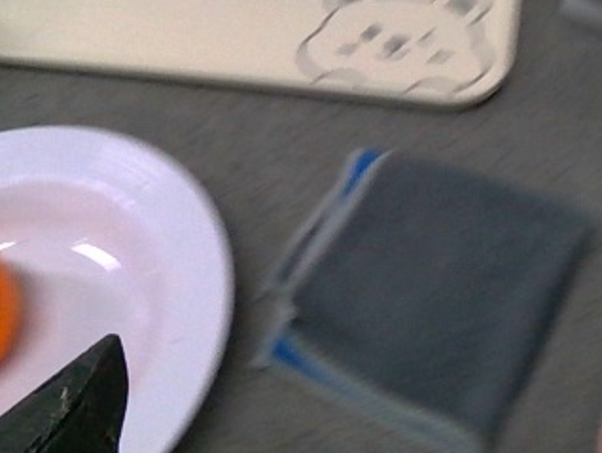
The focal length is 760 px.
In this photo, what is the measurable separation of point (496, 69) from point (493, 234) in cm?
12.8

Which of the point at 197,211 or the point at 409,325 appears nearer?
the point at 409,325

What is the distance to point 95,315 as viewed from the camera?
37.1cm

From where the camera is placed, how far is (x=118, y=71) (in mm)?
467

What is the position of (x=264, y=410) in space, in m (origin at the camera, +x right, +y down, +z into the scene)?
(-0.015, 0.079, 0.334)

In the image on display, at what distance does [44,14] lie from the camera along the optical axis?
0.513m

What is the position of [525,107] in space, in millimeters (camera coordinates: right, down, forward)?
(127, -68, 416)

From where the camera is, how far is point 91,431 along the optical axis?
91 mm

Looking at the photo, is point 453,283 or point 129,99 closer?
point 453,283

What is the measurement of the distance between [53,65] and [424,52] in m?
0.230

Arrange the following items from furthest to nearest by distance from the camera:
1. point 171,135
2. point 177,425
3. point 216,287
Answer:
point 171,135 → point 216,287 → point 177,425

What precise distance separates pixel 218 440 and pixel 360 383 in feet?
0.214

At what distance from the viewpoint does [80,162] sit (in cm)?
39.3

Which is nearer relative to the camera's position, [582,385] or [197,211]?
[582,385]

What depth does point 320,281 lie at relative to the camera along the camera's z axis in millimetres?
348

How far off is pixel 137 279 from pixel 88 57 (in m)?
0.175

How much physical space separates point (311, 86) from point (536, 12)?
155 millimetres

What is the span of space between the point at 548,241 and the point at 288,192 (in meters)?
0.138

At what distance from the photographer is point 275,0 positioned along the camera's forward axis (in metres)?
0.491

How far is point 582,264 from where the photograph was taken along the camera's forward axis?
0.353m

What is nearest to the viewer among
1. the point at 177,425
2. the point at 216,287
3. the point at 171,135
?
the point at 177,425

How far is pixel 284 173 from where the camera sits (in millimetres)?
410

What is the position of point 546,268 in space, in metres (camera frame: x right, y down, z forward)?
(0.109, 0.019, 0.330)
